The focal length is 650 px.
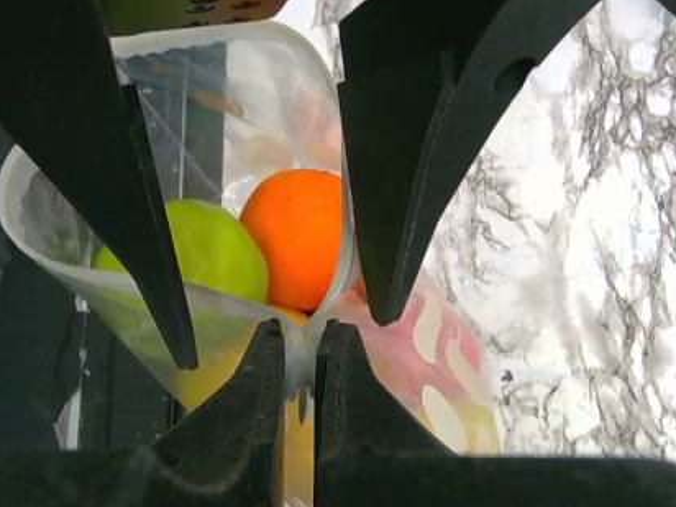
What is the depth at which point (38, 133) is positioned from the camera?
90 mm

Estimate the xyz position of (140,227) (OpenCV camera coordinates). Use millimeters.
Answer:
(-35, -5, 114)

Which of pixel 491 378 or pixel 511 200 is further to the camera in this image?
pixel 511 200

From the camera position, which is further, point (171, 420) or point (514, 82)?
point (171, 420)

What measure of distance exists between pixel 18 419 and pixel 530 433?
0.358 m

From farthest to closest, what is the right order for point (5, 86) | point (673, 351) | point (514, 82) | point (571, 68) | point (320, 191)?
point (571, 68), point (673, 351), point (320, 191), point (514, 82), point (5, 86)

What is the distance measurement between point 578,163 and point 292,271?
1.016 feet

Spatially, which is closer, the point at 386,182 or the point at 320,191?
the point at 386,182

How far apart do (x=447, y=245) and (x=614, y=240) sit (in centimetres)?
13.3

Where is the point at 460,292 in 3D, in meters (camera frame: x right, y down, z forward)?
(0.091, 0.029, 0.481)

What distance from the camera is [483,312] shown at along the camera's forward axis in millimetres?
478

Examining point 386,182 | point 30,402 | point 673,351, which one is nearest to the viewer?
point 386,182

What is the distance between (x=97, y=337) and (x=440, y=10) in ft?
1.350

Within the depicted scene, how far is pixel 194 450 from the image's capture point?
0.251 ft

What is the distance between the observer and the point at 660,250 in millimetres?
498

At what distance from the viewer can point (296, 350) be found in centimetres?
12.6

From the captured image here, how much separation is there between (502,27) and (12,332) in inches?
17.78

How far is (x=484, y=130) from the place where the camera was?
4.75 inches

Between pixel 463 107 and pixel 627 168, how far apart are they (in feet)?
1.501

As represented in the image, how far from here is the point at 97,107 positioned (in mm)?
88

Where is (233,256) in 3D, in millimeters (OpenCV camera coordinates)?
(-44, 1, 272)

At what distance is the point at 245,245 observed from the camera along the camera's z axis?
0.920ft

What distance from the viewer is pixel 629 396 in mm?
467
